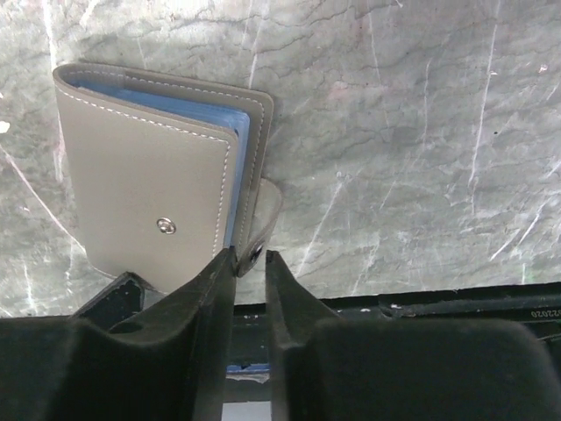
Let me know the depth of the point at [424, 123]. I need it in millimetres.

160

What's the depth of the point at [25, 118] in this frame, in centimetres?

15.5

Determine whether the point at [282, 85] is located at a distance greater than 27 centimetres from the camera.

no

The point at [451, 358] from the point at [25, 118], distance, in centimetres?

18.1

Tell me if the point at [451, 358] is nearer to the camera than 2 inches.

yes

